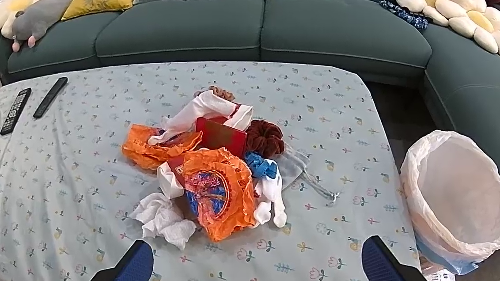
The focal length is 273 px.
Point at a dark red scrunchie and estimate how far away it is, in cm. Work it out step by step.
Location: (264, 137)
Endpoints: (246, 138), (282, 139)
Apparent span = √((282 - 246)² + (139 - 138)²) = 36 px
Physical span ≈ 5.9 cm
Depth = focal length × physical span / apparent span = 273 × 5.9 / 36 = 44.7 cm
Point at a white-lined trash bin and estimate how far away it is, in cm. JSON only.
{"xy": [460, 202], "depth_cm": 49.6}
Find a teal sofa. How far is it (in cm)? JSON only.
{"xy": [255, 21], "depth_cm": 95.8}
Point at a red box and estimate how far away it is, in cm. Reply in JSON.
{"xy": [221, 138], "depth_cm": 44.3}
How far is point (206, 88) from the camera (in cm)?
57.9
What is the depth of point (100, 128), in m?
0.503
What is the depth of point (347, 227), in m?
0.375
